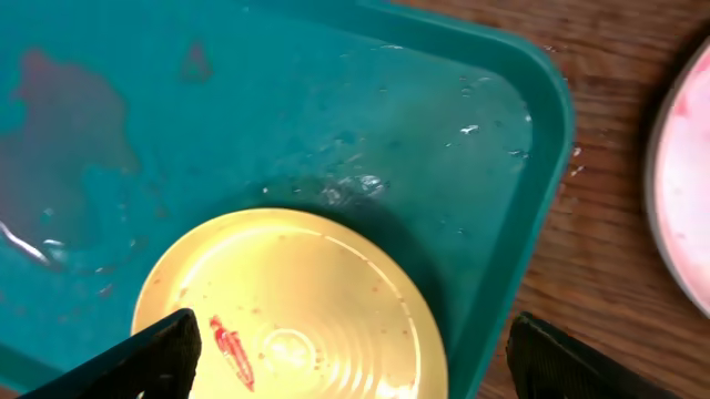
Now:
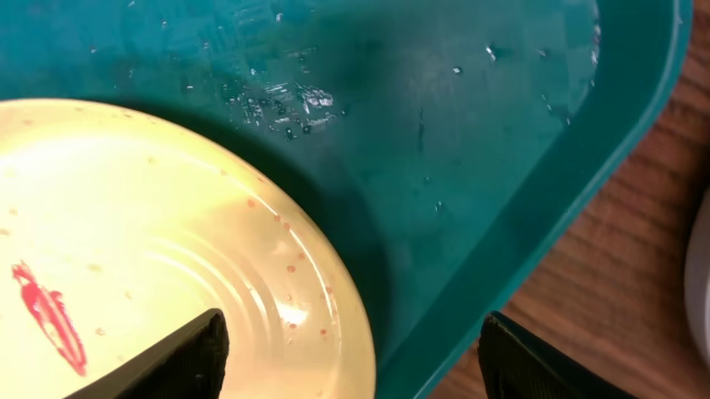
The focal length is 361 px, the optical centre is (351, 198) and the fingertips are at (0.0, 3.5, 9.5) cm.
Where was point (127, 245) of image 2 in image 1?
[273, 291]
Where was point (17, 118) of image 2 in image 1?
[216, 225]
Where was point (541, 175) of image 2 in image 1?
[520, 194]
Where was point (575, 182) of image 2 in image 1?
[539, 193]
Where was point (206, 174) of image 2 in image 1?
[313, 238]
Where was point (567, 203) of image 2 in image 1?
[538, 207]
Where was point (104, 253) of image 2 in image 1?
[260, 300]
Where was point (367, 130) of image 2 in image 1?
[403, 191]
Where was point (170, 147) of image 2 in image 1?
[292, 225]
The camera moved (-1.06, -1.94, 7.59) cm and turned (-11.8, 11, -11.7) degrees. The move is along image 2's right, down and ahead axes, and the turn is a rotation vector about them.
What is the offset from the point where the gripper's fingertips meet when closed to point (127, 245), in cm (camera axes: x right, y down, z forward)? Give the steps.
In image 1: (273, 291)
Lens distortion: small
Corrected for the turn = (273, 291) rotated by (11.8, -11, 11.7) degrees = (189, 193)
Disparity in x = 189 − 127 = 62 px
Pixels from centre = 189 − 351 = -162 px
Depth = (focal length × move right − pixels from centre × move ahead) ÷ disparity = (361 × (-1.06) − (-162) × 7.59) ÷ 62 = (-382.66 − (-1229.58)) ÷ 62 = 846.92 ÷ 62 = 13.7 cm
Right of the camera = (x − centre x) × depth ÷ focal length = (127 − 351) × 13.7 ÷ 361 = -8.5 cm
Down from the camera = (y − centre y) × depth ÷ focal length = (245 − 198) × 13.7 ÷ 361 = 1.8 cm
From the fingertips = (right, down, depth) − fingertips = (-8.5, 1.8, 13.7) − (0.0, 3.5, 9.5) = (-8.5, -1.7, 4.2) cm
Would the fingertips close on that exact spot? no
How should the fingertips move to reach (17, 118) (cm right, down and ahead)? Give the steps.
In image 1: (216, 225)
Lens distortion: small
Corrected for the turn = (216, 225) rotated by (11.8, -11, 11.7) degrees = (132, 111)
Disparity in x = 132 − 17 = 115 px
Pixels from centre = 132 − 351 = -219 px
Depth = (focal length × move right − pixels from centre × move ahead) ÷ disparity = (361 × (-1.06) − (-219) × 7.59) ÷ 115 = (-382.66 − (-1662.21)) ÷ 115 = 1279.55 ÷ 115 = 11.1 cm
Right of the camera = (x − centre x) × depth ÷ focal length = (17 − 351) × 11.1 ÷ 361 = -10.3 cm
Down from the camera = (y − centre y) × depth ÷ focal length = (118 − 198) × 11.1 ÷ 361 = -2.5 cm
From the fingertips = (right, down, depth) − fingertips = (-10.3, -2.5, 11.1) − (0.0, 3.5, 9.5) = (-10.3, -6.0, 1.6) cm
Would the fingertips close on that exact spot? no
